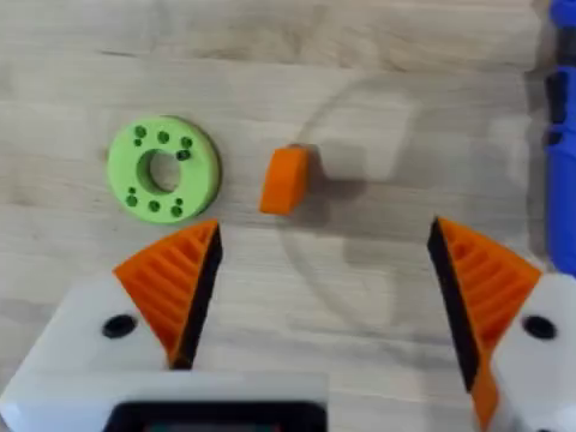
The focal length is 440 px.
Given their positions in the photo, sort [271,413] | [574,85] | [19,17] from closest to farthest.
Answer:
[271,413]
[574,85]
[19,17]

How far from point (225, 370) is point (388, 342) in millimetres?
153

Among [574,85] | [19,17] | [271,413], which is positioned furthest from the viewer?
[19,17]

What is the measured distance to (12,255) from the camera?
0.423 meters

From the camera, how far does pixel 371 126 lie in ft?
1.141

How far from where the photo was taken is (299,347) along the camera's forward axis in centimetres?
39.7

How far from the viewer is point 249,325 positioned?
400mm

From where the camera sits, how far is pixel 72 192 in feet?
1.313

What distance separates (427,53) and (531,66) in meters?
0.078

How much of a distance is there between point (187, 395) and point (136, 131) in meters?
0.286

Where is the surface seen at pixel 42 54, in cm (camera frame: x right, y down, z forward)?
(-20.4, -13.5, 38.0)

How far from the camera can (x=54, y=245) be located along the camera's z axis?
16.30 inches

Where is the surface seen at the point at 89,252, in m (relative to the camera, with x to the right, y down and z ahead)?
(-0.178, 0.033, 0.410)

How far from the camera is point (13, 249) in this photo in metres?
0.422

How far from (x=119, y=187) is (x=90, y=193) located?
4.4 centimetres

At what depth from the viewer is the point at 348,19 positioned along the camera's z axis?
33.5 cm

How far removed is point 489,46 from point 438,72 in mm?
41

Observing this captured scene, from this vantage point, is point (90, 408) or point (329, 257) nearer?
point (90, 408)

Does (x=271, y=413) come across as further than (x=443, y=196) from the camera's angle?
No

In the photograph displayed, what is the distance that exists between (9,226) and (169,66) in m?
0.211

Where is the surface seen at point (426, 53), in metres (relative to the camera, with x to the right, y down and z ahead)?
(0.107, -0.126, 0.331)

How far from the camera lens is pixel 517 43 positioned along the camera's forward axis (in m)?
0.319

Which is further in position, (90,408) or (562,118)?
(562,118)
